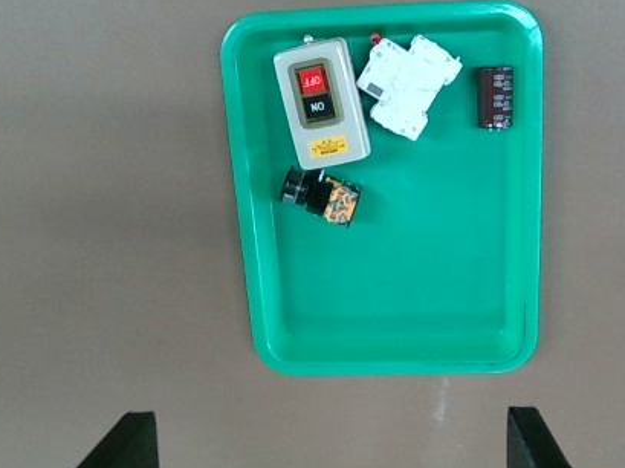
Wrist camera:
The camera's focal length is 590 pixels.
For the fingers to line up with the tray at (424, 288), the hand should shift 5.8 cm to the right.
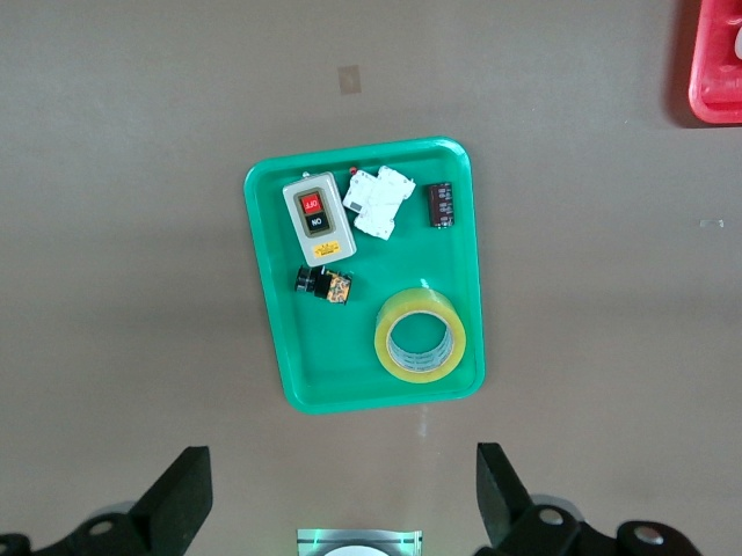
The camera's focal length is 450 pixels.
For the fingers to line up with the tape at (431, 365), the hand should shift 8.2 cm to the right.
